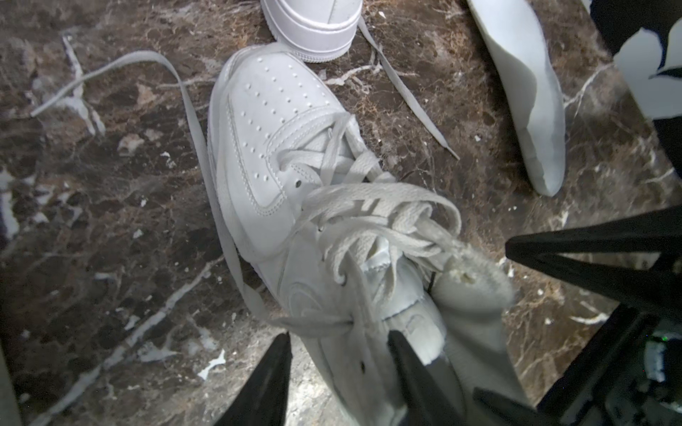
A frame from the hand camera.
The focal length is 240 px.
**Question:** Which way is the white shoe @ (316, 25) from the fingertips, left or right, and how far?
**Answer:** left: 1.3 centimeters

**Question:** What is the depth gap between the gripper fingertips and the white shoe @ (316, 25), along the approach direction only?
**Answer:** 15.0 centimeters

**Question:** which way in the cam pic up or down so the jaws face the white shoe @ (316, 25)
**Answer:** up

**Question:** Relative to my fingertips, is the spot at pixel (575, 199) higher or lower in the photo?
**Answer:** higher

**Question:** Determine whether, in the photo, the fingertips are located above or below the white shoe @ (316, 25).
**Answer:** below

